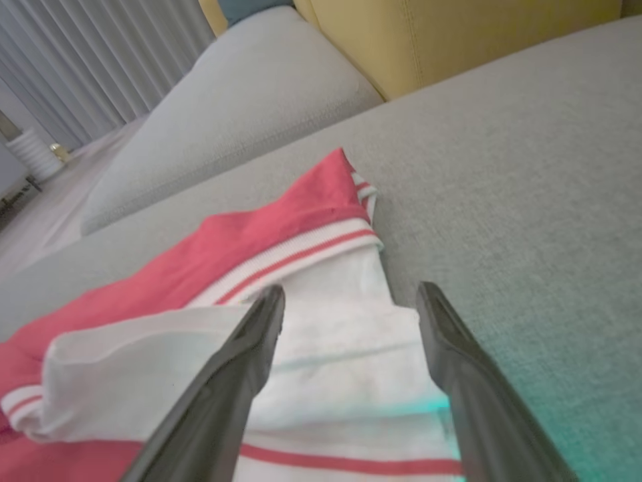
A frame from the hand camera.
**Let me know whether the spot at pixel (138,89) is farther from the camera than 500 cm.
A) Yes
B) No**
B

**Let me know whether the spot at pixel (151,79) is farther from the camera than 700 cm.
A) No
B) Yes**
A

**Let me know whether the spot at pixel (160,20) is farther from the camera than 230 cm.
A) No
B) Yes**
B

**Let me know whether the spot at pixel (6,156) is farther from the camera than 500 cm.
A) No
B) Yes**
A

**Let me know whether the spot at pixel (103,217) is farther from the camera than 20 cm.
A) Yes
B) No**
A

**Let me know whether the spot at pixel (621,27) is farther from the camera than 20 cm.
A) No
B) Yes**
B

